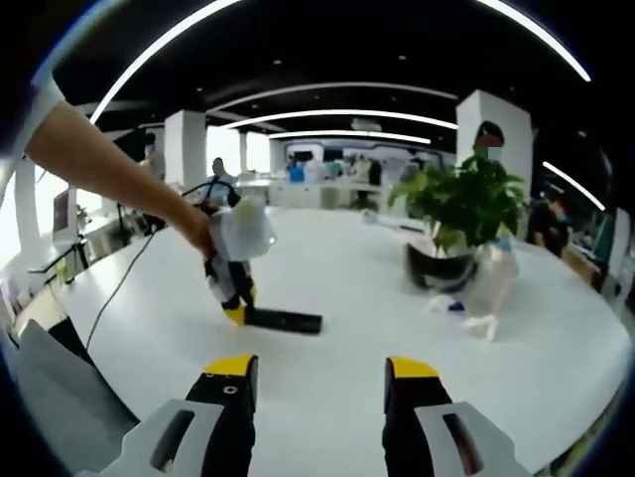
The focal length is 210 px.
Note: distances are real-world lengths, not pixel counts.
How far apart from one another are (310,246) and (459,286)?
435mm

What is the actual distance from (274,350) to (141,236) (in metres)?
2.443

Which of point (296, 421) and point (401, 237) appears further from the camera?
point (401, 237)

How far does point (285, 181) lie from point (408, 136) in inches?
139.37

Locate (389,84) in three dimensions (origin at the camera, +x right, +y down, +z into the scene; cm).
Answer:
(117.5, -287.6, 247.2)

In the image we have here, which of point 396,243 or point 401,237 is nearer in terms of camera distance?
point 396,243

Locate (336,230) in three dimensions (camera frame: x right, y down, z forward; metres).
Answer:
(0.069, -0.106, 0.807)

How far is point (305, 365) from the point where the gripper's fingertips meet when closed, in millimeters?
159

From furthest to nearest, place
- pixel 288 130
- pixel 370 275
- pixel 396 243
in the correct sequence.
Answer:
pixel 288 130
pixel 396 243
pixel 370 275

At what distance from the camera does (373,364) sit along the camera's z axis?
0.837ft

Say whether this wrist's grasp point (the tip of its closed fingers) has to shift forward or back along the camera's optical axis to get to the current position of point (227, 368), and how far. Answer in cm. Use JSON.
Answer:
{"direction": "back", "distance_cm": 3.5}

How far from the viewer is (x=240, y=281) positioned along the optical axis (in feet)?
1.064

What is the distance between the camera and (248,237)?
0.233 metres

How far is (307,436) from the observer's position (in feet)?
0.527

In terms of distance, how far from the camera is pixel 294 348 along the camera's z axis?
285 millimetres

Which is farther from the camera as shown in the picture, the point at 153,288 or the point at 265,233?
the point at 153,288

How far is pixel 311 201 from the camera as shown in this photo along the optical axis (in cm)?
277.4

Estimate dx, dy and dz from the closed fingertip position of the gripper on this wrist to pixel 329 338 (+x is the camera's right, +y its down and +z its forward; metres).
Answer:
(0.005, 0.068, 0.176)

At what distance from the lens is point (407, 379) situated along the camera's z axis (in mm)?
86

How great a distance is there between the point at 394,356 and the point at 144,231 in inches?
104.36

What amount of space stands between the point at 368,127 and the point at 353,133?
42.4 cm

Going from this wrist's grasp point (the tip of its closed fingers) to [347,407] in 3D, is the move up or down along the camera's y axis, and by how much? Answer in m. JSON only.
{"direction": "down", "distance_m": 0.118}

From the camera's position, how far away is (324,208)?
116.41 inches

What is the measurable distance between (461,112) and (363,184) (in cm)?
217.5

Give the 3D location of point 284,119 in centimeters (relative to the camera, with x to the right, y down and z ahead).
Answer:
(-90.7, -360.3, 459.3)

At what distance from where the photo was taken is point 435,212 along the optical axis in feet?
1.413

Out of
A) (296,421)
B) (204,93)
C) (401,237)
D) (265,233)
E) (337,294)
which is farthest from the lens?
(204,93)
